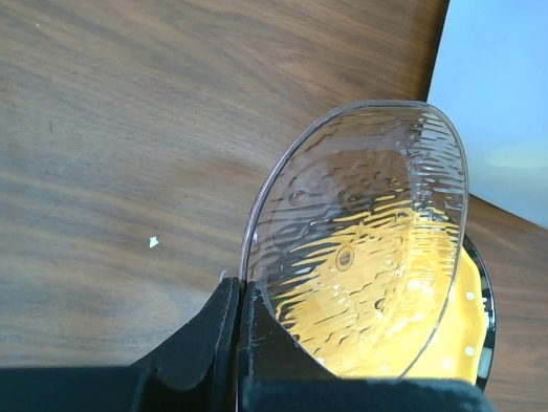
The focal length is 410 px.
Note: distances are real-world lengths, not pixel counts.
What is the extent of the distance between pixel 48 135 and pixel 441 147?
0.22m

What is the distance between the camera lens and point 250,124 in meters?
0.29

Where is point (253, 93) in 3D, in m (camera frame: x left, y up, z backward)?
(0.015, 0.080, -0.296)

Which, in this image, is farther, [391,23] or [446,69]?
[391,23]

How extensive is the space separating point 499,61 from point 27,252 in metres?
0.32

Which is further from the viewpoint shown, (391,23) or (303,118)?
(391,23)

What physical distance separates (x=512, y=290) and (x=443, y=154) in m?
0.28

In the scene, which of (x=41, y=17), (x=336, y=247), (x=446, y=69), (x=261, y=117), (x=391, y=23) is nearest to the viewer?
(x=336, y=247)

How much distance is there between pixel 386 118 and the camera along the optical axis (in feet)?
0.58

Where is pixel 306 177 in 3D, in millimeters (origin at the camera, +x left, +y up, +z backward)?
(-13, 11, -166)

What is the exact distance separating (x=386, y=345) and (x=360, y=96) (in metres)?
0.21

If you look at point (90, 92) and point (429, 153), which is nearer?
point (429, 153)

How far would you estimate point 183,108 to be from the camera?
0.28 meters

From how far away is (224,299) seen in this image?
4.69 inches

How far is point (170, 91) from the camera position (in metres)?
0.27

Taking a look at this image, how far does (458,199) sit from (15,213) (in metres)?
0.25

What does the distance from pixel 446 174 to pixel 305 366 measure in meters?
0.16

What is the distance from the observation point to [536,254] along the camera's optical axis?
1.391 ft

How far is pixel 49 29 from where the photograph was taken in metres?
0.24

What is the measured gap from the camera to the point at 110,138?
25.6 cm

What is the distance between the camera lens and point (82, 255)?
0.25 metres

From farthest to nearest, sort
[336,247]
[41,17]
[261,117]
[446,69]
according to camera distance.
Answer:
1. [446,69]
2. [261,117]
3. [41,17]
4. [336,247]

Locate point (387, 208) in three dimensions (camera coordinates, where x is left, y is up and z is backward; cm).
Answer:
(-5.4, -0.1, -19.5)
